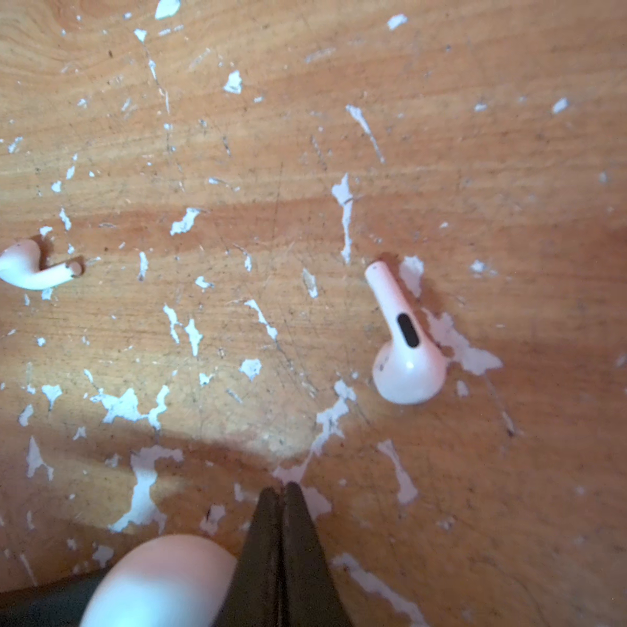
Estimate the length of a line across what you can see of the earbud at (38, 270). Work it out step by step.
True size ~ 2.4 cm
Opposite edges: (2, 252), (62, 282)
Size in the image = sqrt((62 - 2)**2 + (282 - 252)**2) = 67 px
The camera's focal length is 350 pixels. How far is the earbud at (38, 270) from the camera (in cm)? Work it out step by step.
Distance = focal length * true size / size in the image = 350 * 2.4 / 67 = 12.5 cm
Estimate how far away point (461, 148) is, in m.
0.090
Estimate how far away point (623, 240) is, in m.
0.078
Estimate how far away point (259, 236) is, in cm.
10.7
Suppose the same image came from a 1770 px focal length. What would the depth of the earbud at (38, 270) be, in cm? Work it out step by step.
Distance = focal length * true size / size in the image = 1770 * 2.4 / 67 = 63.4 cm
